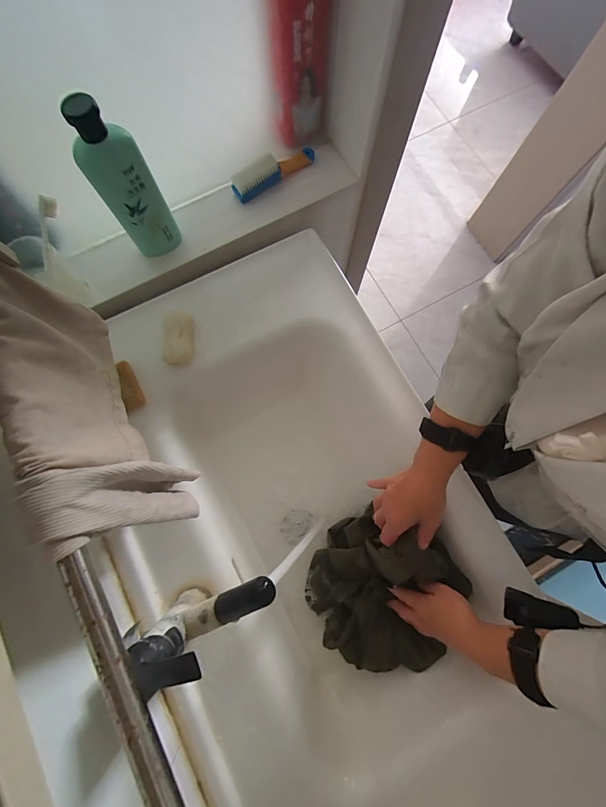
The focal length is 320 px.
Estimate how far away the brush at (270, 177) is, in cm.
54.0
